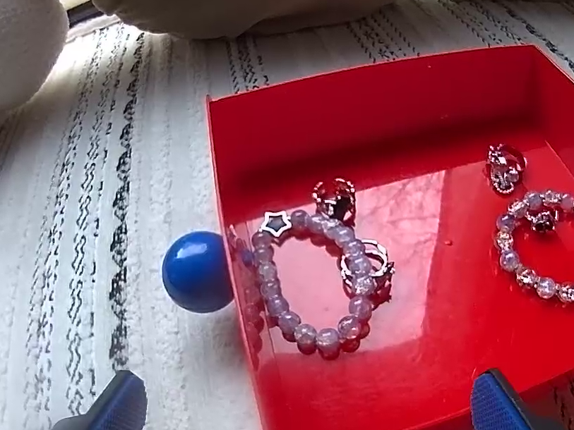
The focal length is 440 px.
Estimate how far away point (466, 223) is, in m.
0.217
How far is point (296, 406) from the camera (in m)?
0.176
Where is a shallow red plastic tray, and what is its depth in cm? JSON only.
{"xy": [408, 129], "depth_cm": 24.9}
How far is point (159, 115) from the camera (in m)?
0.303
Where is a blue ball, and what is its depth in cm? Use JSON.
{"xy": [196, 275], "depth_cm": 16.9}
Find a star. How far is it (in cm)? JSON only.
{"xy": [274, 224], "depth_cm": 22.2}
